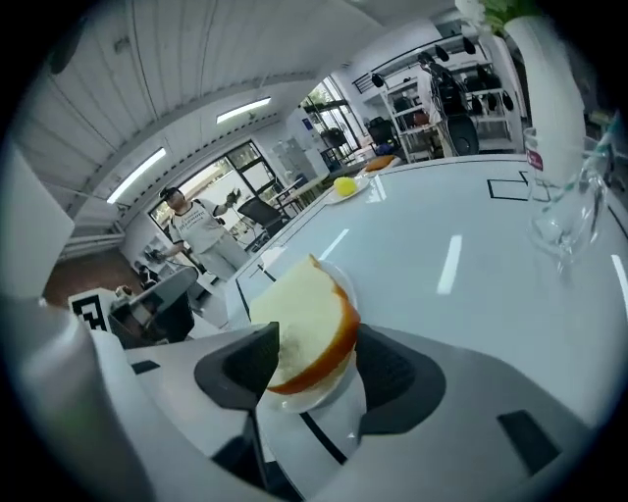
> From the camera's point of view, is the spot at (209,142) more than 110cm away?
Yes
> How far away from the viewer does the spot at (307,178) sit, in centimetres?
Approximately 416cm.
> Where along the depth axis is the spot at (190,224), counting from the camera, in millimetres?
That's 1083mm.
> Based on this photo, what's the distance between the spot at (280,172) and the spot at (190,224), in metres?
roughly 3.59m
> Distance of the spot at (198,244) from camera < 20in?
No
